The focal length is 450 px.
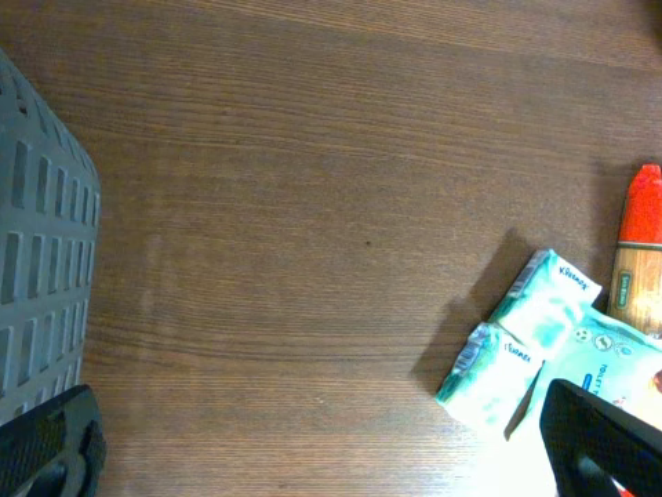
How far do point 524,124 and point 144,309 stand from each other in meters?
0.351

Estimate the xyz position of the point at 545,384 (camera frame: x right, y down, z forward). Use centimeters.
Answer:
(17.2, 10.9, 36.0)

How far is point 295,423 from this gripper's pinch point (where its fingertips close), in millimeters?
273

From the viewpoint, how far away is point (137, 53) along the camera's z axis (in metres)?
0.333

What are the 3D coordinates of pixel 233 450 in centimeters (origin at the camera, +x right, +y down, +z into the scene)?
(-7.4, 15.4, 33.8)

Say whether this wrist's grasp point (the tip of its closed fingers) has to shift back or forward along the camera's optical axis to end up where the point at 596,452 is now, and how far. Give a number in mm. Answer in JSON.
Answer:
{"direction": "back", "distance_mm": 19}

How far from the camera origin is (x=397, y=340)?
14.37 inches

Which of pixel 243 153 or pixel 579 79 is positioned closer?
pixel 243 153

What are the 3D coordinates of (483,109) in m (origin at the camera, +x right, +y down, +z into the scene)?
(0.131, -0.120, 0.387)

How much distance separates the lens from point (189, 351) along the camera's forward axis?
33.4cm

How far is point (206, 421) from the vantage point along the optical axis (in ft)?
1.098

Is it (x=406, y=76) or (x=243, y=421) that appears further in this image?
(x=406, y=76)

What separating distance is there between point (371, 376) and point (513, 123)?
0.249 metres

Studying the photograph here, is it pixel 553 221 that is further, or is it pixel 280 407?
pixel 553 221

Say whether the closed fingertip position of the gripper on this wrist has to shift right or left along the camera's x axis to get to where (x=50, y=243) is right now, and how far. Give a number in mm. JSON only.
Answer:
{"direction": "left", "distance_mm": 139}

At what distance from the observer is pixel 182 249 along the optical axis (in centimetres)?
33.5

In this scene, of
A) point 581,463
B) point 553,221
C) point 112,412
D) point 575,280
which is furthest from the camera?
point 553,221

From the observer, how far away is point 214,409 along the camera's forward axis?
33.6 cm

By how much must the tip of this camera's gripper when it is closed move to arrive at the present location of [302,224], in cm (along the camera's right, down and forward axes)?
(-2.0, -5.3, 25.8)

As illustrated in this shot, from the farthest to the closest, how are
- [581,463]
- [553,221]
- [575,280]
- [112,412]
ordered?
[553,221]
[575,280]
[112,412]
[581,463]

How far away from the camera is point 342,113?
0.363 m

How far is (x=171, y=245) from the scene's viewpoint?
1.095ft

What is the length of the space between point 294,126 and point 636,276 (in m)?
0.309

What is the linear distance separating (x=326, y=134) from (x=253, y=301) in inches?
5.67

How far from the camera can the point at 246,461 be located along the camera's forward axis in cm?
33.9

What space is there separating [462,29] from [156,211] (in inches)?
11.69

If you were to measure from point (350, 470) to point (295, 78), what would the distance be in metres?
0.315
